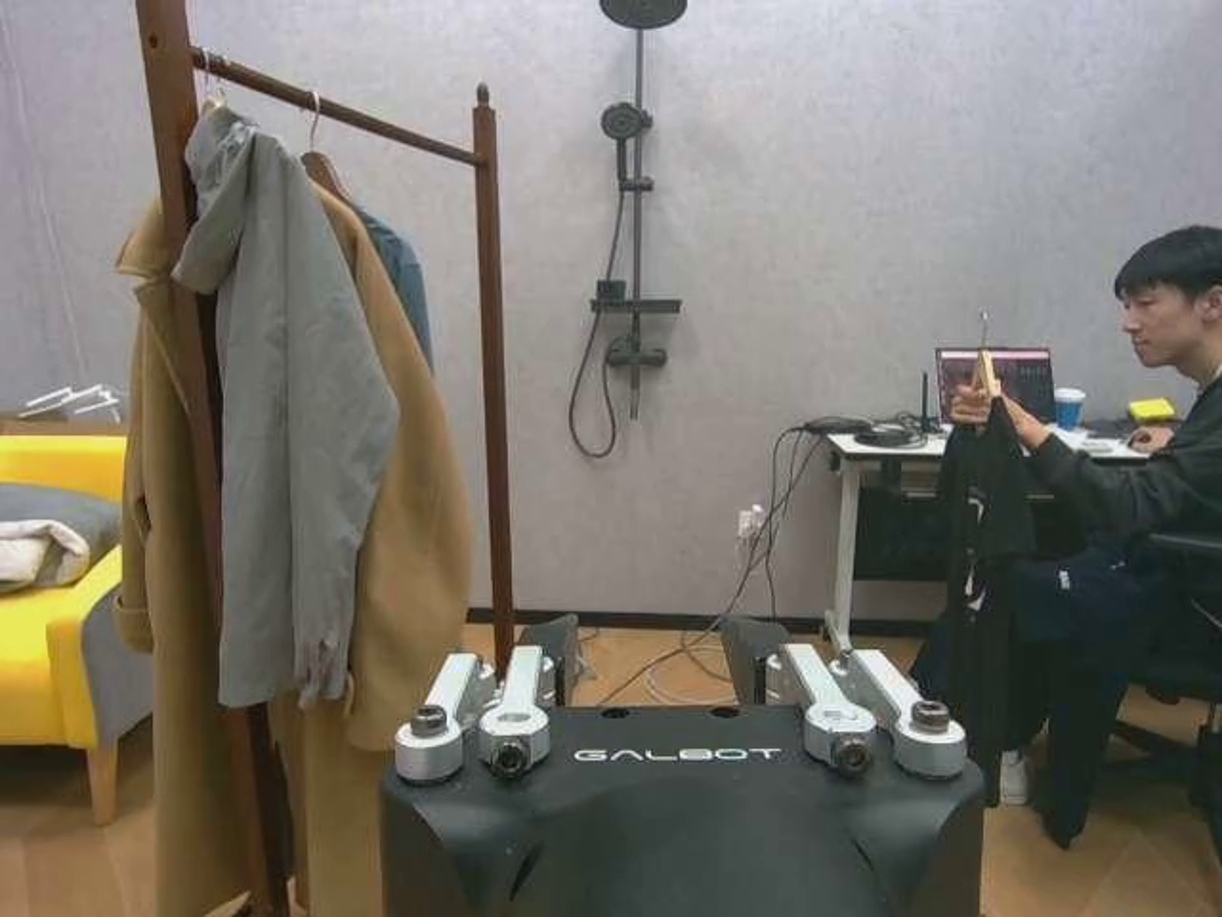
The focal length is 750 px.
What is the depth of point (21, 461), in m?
2.08
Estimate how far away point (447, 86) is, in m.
2.31
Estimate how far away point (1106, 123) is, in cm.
219.0
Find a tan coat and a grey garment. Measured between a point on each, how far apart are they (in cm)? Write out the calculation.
Tan coat: at (413, 574), depth ~ 91.0 cm
Grey garment: at (312, 411), depth ~ 78.1 cm
Difference in the image plane ~ 20.0 cm
Depth difference = 91.0 - 78.1 = 12.9 cm
Distance = sqrt(difference in the image plane**2 + depth difference**2) = sqrt(20.0**2 + 12.9**2) = 23.8 cm
